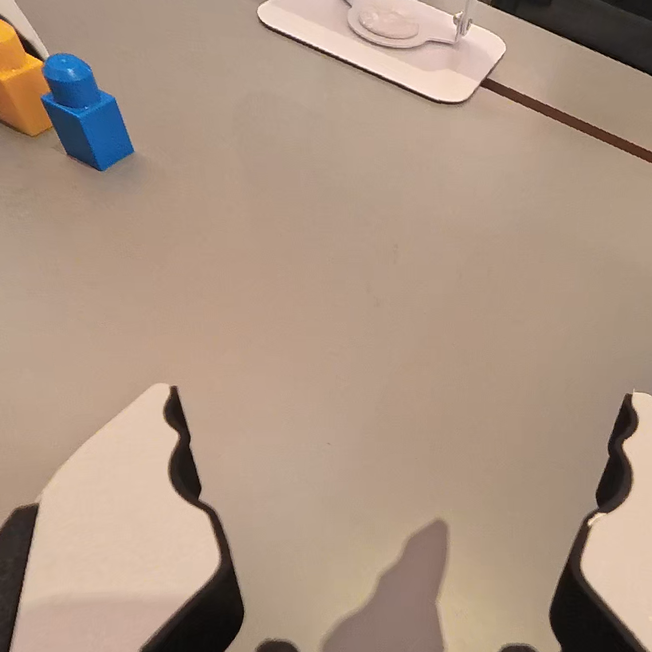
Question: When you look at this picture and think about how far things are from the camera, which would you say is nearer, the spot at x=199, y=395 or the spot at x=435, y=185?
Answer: the spot at x=199, y=395

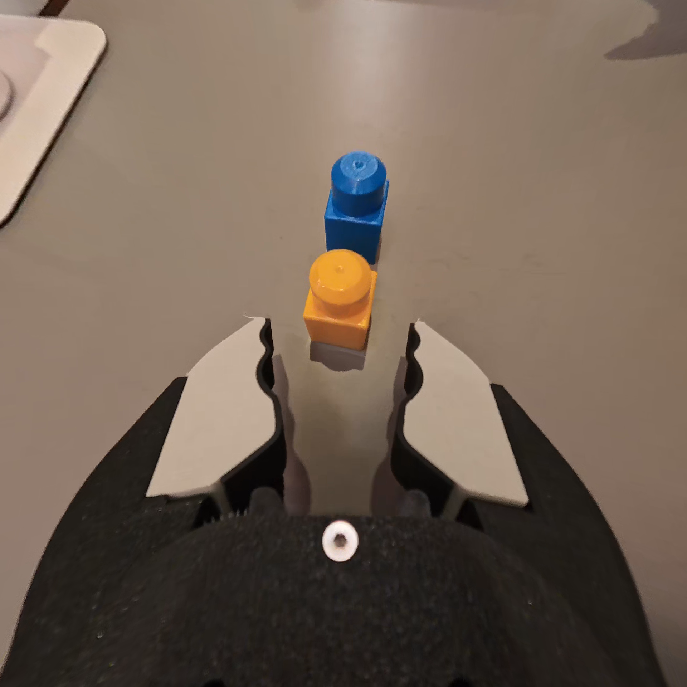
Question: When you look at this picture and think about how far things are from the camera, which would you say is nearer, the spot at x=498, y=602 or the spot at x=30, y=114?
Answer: the spot at x=498, y=602

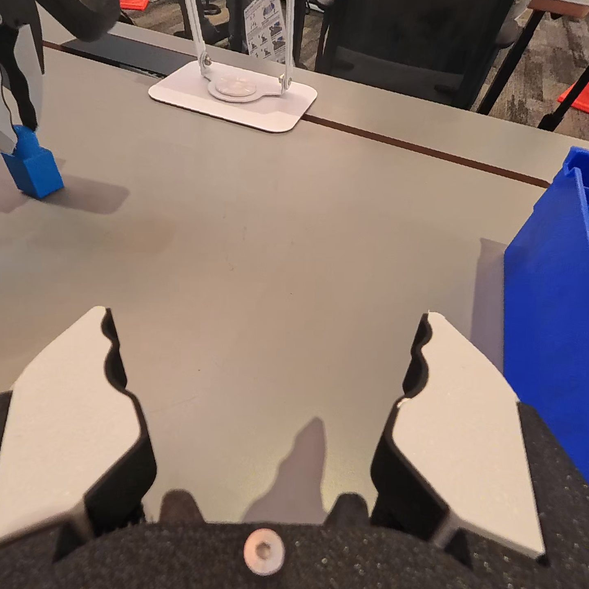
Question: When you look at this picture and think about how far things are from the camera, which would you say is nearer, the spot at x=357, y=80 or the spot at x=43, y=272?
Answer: the spot at x=43, y=272

